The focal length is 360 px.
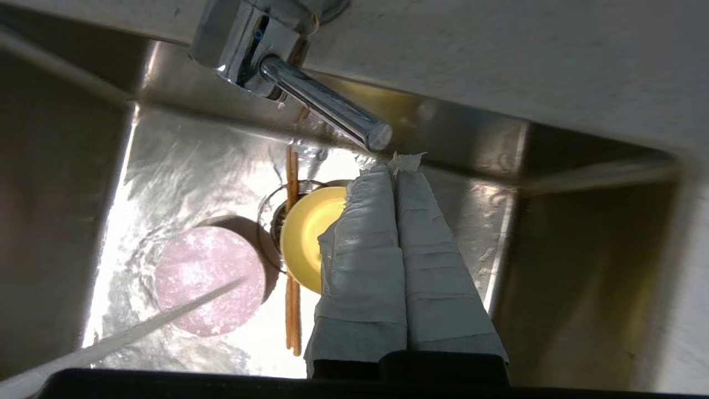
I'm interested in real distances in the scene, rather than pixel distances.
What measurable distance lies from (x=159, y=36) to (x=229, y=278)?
10.91 inches

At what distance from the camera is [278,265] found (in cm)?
43.8

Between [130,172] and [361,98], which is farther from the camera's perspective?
[130,172]

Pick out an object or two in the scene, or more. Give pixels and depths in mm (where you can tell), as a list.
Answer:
- bowl [307,238]: 420 mm
- faucet lever [327,105]

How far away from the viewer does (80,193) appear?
397mm

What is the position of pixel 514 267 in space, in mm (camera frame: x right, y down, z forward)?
(185, 79, 418)

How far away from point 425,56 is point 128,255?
0.42 meters

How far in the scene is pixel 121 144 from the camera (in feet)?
1.41

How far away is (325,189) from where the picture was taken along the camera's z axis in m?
0.40

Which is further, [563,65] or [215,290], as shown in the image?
[215,290]

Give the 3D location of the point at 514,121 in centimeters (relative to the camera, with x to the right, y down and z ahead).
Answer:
(10.3, -5.1, 23.1)

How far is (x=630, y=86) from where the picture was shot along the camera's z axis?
0.728 feet

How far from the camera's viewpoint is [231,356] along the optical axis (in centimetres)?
44.2

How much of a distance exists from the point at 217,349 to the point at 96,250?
192 mm

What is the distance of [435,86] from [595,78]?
10.1 centimetres

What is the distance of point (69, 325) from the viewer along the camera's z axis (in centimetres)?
41.7

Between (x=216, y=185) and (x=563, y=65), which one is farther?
(x=216, y=185)

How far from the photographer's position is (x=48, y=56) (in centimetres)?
29.8
